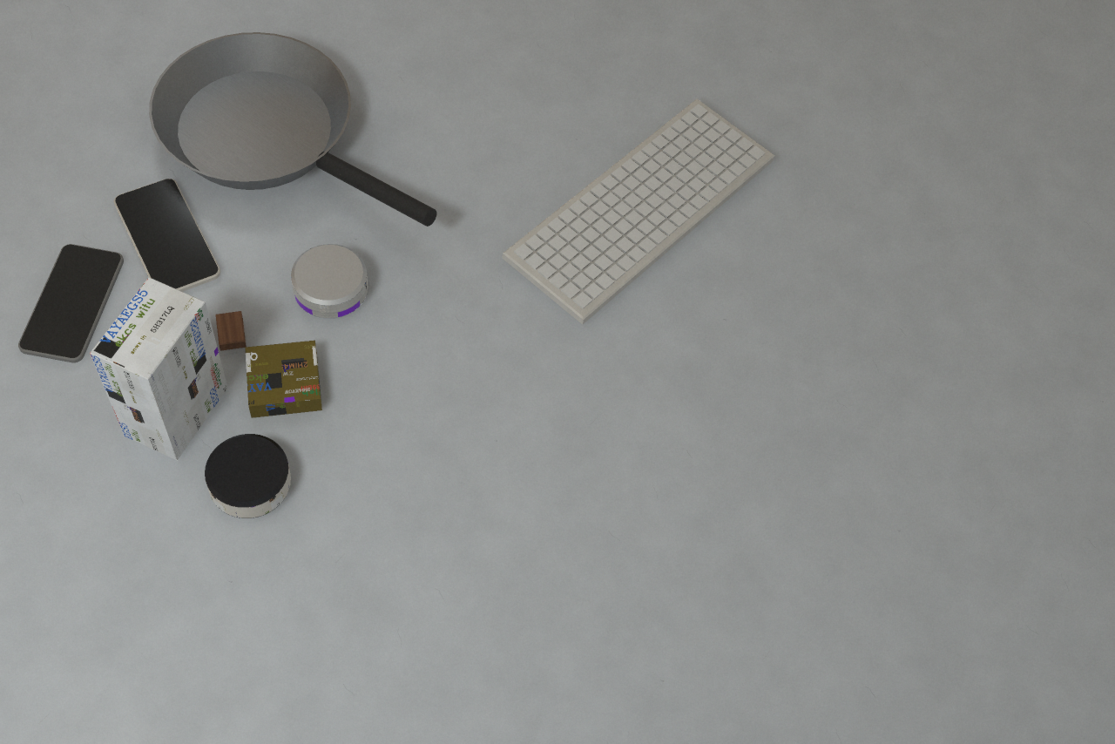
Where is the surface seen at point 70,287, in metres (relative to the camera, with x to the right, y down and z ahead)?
(-0.549, -0.095, 1.501)

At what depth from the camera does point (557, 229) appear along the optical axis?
5.206 ft

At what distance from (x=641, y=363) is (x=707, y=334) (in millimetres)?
90

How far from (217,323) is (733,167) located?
65.3 cm

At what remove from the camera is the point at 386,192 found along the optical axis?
1.537 metres

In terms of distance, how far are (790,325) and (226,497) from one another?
0.670 meters

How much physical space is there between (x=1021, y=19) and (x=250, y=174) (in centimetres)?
108.0

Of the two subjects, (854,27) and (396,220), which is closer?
(396,220)

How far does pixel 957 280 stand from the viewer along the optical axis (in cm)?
161.6

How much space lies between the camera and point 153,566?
1.347 meters

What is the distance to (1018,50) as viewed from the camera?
182.9 centimetres

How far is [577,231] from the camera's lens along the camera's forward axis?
158.8 cm

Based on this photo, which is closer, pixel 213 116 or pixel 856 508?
pixel 856 508

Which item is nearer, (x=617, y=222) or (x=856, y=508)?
(x=856, y=508)

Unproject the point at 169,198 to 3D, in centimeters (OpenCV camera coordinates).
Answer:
(-45.9, -20.6, 157.7)

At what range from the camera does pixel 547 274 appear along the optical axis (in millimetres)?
1551

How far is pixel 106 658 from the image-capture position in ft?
4.250
